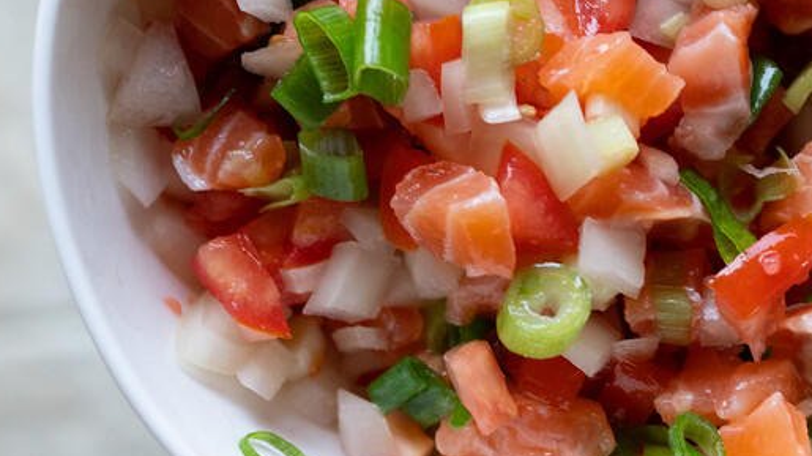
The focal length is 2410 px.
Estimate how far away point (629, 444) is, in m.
0.348
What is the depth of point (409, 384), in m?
0.345
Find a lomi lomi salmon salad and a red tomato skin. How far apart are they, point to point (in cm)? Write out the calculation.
Lomi lomi salmon salad: pixel (573, 131), depth ≈ 32.8 cm
Red tomato skin: pixel (535, 209), depth ≈ 33.5 cm
Difference in the image plane ≈ 1.2 cm
Depth difference = 33.5 - 32.8 = 0.7 cm
Distance = √(difference in the image plane² + depth difference²) = √(1.2² + 0.7²) = 1.4 cm
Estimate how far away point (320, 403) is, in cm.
35.0
